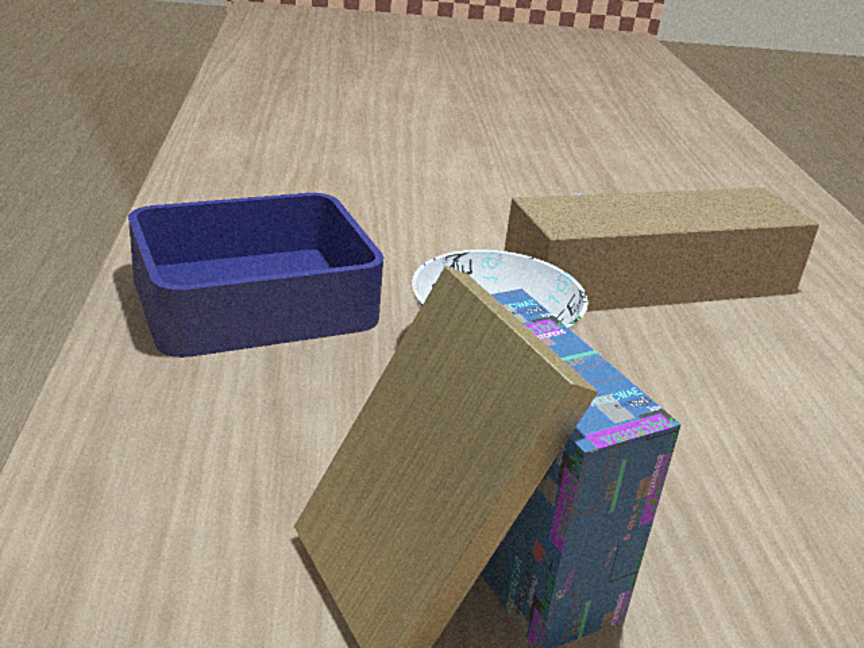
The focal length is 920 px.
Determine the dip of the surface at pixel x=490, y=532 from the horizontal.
90 degrees
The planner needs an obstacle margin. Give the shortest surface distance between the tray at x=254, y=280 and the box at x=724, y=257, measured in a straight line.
11.0 centimetres
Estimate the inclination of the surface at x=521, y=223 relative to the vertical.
0 degrees
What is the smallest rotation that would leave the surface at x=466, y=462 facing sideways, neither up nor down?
28 degrees
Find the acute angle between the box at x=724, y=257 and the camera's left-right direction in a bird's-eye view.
18 degrees
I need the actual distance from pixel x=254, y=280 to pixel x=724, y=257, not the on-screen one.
33.7 centimetres
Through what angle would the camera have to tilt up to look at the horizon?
31 degrees
